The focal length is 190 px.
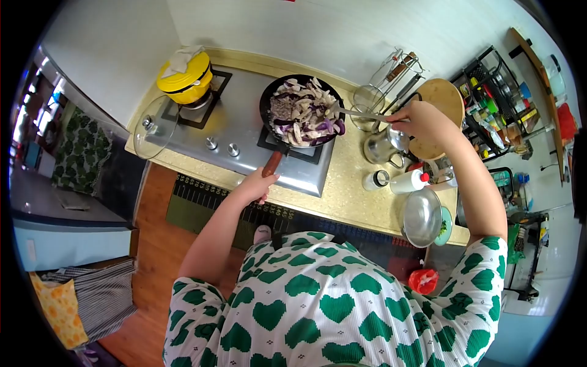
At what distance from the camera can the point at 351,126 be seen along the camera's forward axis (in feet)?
2.495

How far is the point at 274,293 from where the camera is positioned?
0.744ft

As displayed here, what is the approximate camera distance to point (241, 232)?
4.483 feet

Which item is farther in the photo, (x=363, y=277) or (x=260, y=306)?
(x=363, y=277)

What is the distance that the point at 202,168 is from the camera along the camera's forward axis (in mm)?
619

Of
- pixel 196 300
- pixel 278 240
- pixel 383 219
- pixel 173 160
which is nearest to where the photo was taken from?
pixel 196 300

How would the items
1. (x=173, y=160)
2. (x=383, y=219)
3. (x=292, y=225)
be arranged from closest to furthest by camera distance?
(x=173, y=160), (x=383, y=219), (x=292, y=225)

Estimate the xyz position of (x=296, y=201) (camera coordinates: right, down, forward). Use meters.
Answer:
(-0.008, 0.092, 0.655)

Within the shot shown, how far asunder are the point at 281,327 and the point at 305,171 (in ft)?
1.757

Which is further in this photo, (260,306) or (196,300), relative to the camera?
(196,300)

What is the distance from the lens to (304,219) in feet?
4.855

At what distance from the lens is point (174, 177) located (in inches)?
53.46

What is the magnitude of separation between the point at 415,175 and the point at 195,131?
2.815 ft

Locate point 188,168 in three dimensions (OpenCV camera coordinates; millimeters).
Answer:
(-408, -24, 611)

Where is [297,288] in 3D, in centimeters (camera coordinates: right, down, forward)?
(-0.2, 16.1, 23.4)

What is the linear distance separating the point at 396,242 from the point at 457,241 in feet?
2.802

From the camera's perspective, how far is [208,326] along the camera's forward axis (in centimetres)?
17.7

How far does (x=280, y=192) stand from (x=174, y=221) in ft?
3.791

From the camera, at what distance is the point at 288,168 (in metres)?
0.664

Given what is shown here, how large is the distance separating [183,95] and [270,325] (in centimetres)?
67.0

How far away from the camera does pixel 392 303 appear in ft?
0.653

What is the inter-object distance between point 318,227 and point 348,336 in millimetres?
1354
